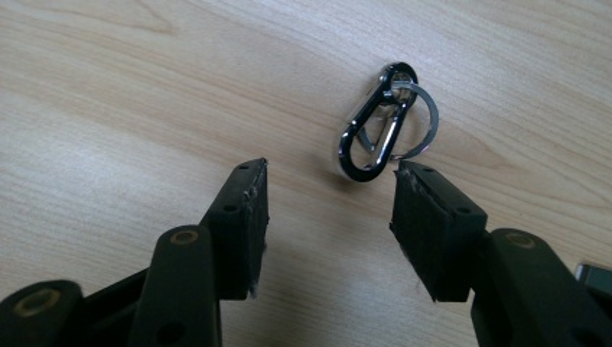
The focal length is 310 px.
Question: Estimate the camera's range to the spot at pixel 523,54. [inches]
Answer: ~5.1 in.

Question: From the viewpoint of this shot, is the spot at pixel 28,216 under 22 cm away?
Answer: Yep.

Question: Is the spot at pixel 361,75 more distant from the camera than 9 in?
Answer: Nope.

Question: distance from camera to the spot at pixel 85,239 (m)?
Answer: ~0.121 m.

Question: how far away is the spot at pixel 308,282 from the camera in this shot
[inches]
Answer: ~5.1 in.

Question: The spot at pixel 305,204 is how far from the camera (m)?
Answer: ~0.127 m.

